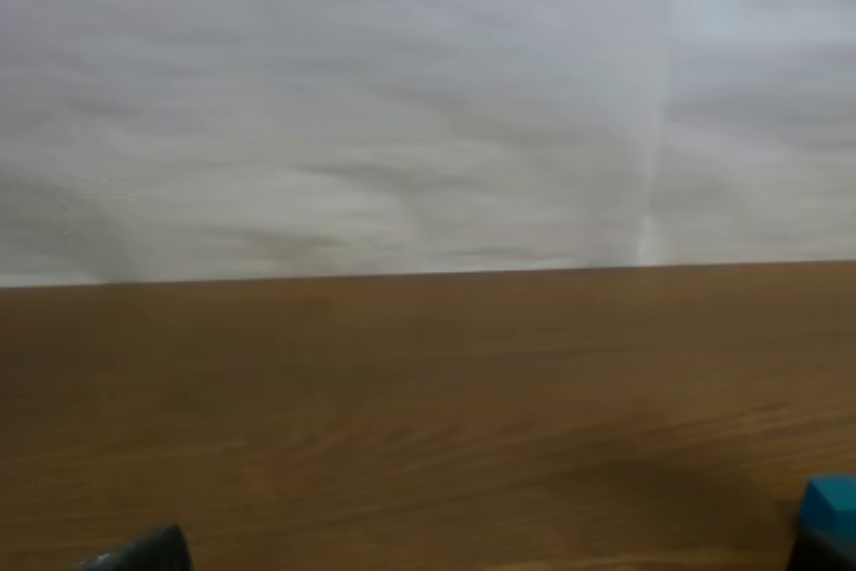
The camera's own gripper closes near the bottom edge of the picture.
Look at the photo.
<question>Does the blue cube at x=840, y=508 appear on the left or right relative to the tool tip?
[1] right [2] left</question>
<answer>1</answer>
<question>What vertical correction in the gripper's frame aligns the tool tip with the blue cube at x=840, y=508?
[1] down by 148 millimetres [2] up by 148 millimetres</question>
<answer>1</answer>
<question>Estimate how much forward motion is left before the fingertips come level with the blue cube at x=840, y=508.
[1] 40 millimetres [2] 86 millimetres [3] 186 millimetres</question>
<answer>3</answer>
